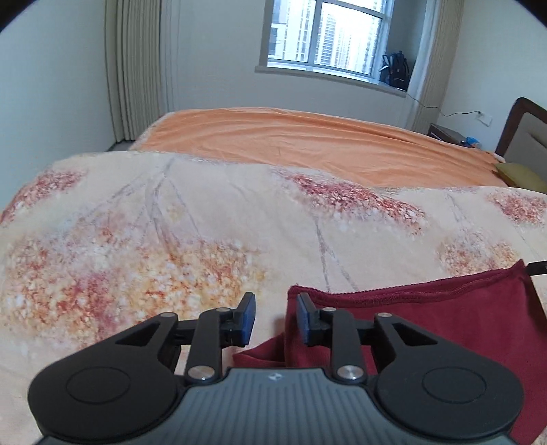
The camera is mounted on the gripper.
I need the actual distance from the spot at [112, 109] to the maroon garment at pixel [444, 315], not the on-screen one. They're about 258.0 cm apart.
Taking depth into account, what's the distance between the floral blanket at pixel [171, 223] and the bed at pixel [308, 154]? About 60.6 cm apart.
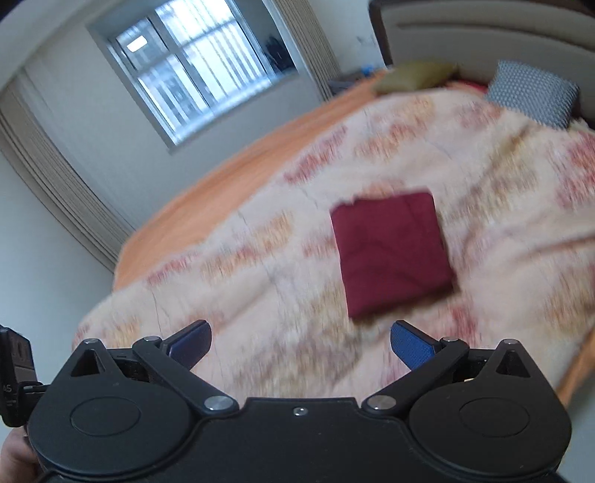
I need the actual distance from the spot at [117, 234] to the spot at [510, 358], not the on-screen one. They're about 309.4 cm apart.
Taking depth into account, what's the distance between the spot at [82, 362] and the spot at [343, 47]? About 292.5 cm apart.
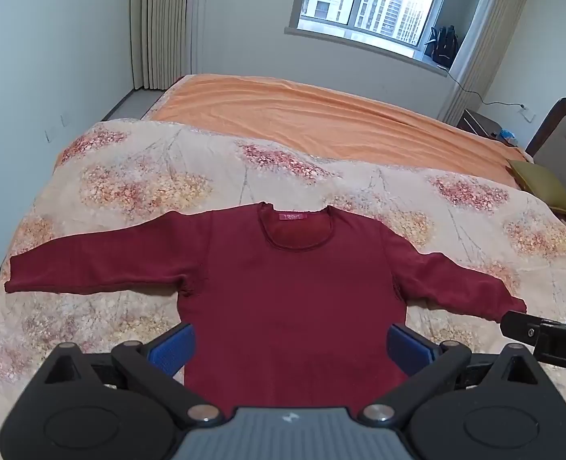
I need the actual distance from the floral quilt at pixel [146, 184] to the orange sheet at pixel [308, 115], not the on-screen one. They're about 82.7 cm apart.
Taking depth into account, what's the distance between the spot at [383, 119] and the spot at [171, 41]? About 195.5 cm apart.
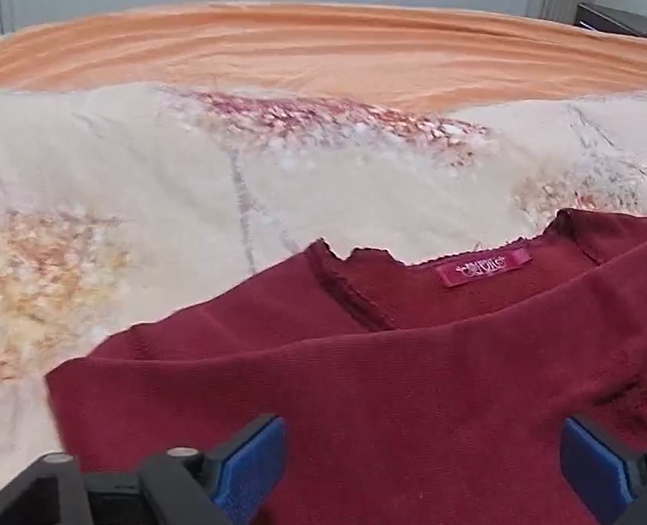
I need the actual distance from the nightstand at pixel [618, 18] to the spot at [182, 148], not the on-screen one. They're about 224.5 cm apart.
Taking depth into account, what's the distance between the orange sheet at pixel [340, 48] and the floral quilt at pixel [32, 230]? About 80.3 cm apart.
